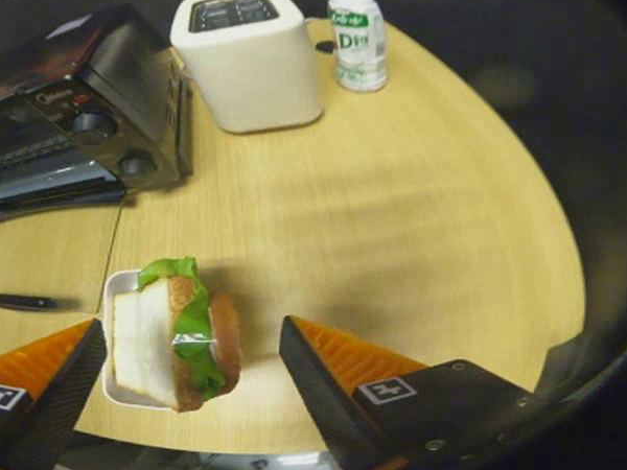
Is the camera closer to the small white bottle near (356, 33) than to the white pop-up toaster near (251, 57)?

no

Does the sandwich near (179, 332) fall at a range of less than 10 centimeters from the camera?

no

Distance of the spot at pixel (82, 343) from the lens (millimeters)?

about 107 millimeters

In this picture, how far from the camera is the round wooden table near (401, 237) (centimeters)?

about 31.3 centimeters

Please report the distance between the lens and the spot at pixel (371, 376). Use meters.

about 0.106 meters

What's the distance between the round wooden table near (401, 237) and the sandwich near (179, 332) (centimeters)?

about 22.0 centimeters

